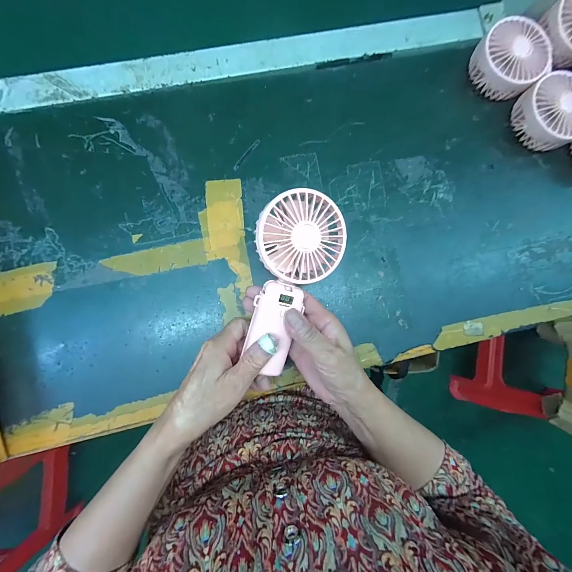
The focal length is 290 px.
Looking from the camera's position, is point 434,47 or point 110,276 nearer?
point 110,276

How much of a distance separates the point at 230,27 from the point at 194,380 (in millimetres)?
584

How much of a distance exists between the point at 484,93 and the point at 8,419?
721 millimetres

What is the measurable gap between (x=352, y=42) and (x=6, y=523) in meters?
1.721

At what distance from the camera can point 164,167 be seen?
35.5 centimetres

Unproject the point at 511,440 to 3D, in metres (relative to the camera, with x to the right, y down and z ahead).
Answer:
(0.896, 0.613, 1.134)

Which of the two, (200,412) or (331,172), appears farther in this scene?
(331,172)

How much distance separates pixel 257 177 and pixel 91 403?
333 mm

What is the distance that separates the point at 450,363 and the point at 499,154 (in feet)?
3.028

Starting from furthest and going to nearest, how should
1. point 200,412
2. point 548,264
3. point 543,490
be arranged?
point 543,490
point 548,264
point 200,412

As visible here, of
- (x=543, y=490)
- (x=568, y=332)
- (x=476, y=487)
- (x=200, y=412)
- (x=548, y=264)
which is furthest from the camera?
(x=543, y=490)

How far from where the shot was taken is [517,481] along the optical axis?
1133 millimetres

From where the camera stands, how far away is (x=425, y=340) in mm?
358

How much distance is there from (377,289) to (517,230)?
0.209 metres

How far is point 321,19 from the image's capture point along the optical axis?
50.8 cm

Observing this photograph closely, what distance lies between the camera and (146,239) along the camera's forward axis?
34.7 centimetres

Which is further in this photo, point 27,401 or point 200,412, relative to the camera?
point 27,401

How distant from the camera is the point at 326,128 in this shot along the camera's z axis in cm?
37.7

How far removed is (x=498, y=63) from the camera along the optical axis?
1.182 feet

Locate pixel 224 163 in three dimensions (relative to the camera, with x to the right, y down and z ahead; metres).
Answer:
(-0.078, -0.156, 0.363)

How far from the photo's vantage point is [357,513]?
9.01 inches

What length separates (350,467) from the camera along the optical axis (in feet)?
0.880

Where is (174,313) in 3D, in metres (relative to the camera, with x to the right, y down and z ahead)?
(-0.133, 0.033, 0.342)
